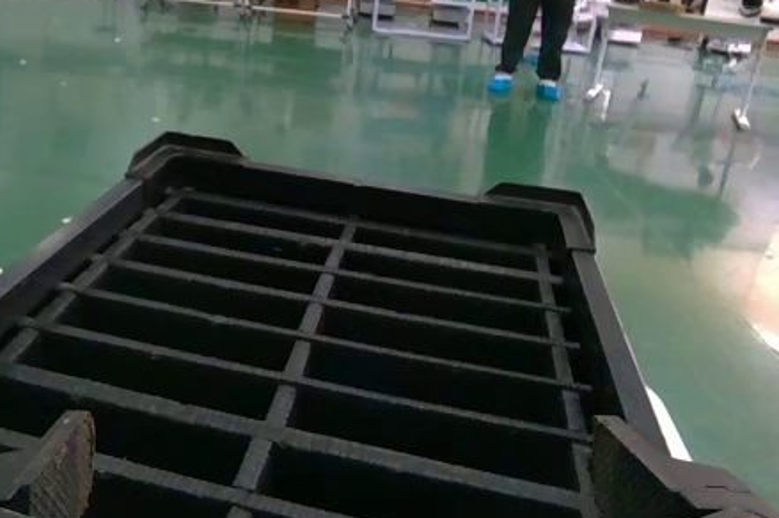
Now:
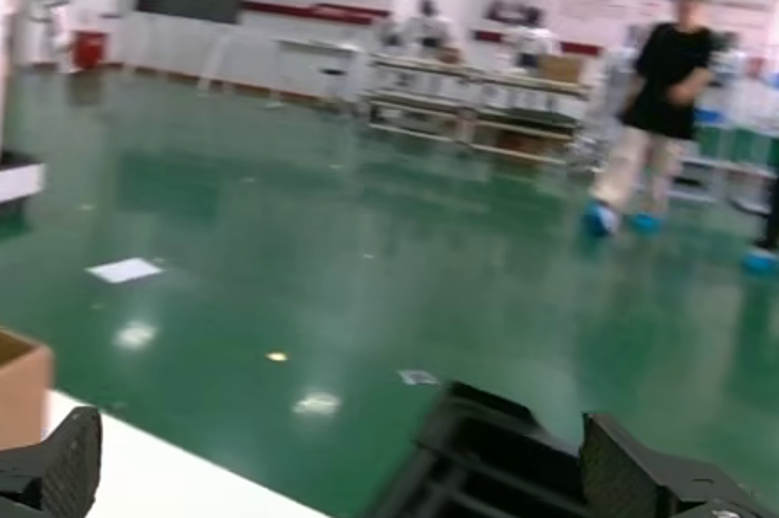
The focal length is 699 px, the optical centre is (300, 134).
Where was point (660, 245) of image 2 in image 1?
[426, 83]
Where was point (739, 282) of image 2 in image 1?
[489, 105]
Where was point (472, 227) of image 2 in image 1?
[257, 83]
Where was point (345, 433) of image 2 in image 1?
hidden
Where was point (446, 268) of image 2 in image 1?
[234, 122]
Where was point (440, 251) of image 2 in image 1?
[228, 107]
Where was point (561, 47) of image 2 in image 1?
out of view
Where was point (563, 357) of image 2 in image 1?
hidden
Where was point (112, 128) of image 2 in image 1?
out of view
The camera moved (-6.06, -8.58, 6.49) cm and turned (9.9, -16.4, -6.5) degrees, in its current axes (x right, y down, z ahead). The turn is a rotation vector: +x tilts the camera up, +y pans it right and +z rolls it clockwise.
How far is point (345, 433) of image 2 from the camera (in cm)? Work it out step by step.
Same point in image 1: hidden, so can't triangulate
Depth ≈ 195.2 cm
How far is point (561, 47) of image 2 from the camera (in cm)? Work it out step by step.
Same point in image 1: out of view, so can't triangulate
Depth ≈ 643.2 cm
